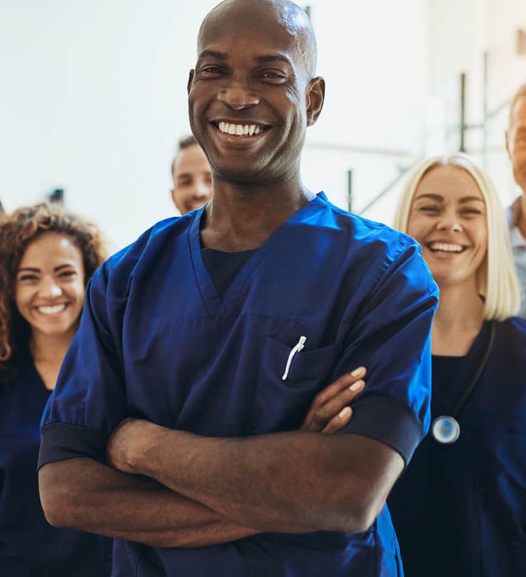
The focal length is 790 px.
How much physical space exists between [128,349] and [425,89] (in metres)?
4.37

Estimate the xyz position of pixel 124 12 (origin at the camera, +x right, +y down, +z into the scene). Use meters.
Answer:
(-0.65, -1.29, 3.69)

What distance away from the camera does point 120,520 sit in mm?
1019

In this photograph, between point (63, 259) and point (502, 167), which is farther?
point (502, 167)

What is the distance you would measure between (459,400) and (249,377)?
691 mm

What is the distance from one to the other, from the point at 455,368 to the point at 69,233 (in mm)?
1002

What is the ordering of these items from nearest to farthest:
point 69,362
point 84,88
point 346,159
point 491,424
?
point 69,362, point 491,424, point 84,88, point 346,159

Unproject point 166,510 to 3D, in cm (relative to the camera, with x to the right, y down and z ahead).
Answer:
(-12, 29, 101)

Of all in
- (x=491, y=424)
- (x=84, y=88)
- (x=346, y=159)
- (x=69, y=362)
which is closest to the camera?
(x=69, y=362)

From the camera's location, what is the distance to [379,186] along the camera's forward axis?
14.0 feet

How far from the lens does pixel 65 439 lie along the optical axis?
107cm

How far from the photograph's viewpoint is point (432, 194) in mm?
1728

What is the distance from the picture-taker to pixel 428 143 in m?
4.41

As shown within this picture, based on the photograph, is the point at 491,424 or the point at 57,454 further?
the point at 491,424

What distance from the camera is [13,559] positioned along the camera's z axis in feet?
5.50

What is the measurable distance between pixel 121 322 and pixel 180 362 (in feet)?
0.42

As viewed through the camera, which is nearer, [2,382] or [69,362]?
[69,362]

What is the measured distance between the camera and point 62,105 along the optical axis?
3.48 metres

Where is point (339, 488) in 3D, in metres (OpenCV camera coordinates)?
(0.09, 0.23, 0.91)

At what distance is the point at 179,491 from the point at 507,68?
12.8ft

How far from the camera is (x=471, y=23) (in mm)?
4844

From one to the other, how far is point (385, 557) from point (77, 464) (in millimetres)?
425

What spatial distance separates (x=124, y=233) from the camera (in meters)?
3.63
